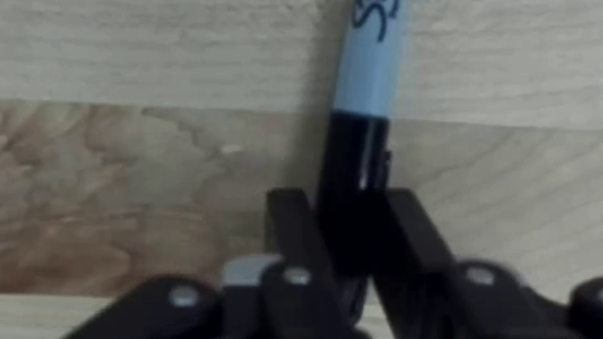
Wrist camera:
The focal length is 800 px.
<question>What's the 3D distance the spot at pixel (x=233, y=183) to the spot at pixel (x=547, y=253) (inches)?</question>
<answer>Approximately 3.0 inches.</answer>
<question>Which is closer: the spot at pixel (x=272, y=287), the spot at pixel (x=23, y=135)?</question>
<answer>The spot at pixel (x=272, y=287).</answer>
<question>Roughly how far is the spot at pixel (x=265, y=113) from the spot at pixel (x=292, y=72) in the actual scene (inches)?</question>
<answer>Approximately 0.4 inches.</answer>
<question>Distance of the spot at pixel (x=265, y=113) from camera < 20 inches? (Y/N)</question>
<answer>Y.</answer>
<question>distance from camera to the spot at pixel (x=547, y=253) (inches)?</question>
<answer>Approximately 7.7 inches.</answer>
